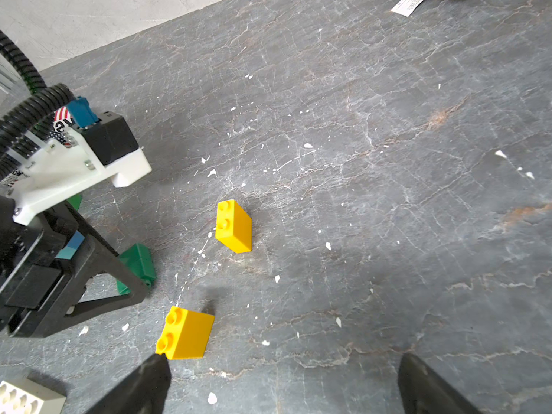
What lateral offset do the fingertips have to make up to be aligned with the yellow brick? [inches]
3.0 inches left.
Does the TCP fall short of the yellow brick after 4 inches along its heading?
No.
